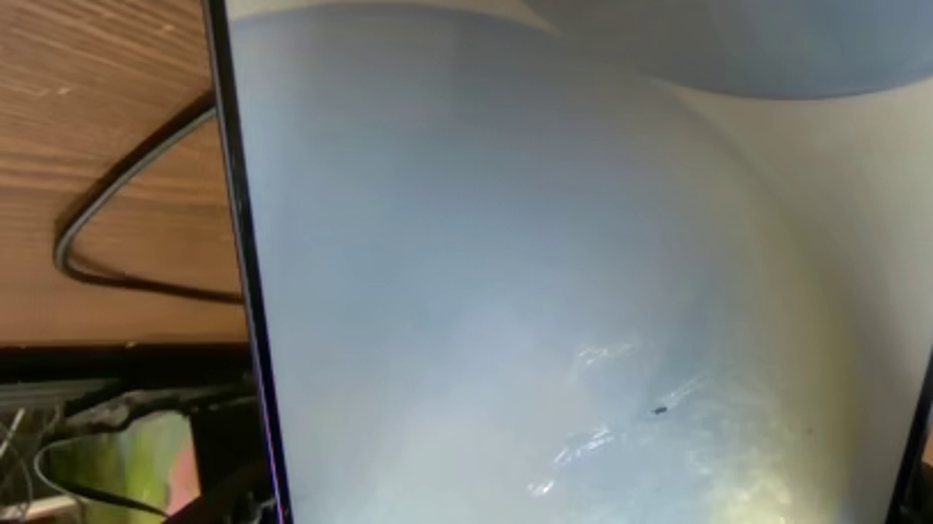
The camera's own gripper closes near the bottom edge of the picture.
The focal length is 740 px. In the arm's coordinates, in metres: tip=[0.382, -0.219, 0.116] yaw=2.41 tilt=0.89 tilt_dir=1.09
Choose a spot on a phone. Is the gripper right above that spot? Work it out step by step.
Phone: pixel (620, 62)
Spot straight below the gripper: (556, 504)
Error right in the image ≈ 0.018 m
Error up in the image ≈ 0.038 m
Image right, in the arm's axes = (cos(yaw), sin(yaw)) = (cos(2.41), sin(2.41)) = (-0.744, 0.668)
Image up, in the arm's axes = (-sin(yaw), cos(yaw)) = (-0.668, -0.744)
Move = error right × image right + error up × image up = 0.018 × (-0.744, 0.668) + 0.038 × (-0.668, -0.744) = (-0.039, -0.016) m
Target = tip + move = (0.382, -0.219) + (-0.039, -0.016) = (0.343, -0.235) m
Distance to move = √((-0.039)² + (-0.016)²) = 0.042 m
Lined up (within 0.02 m)? 0.042 ≥ 0.02, so no
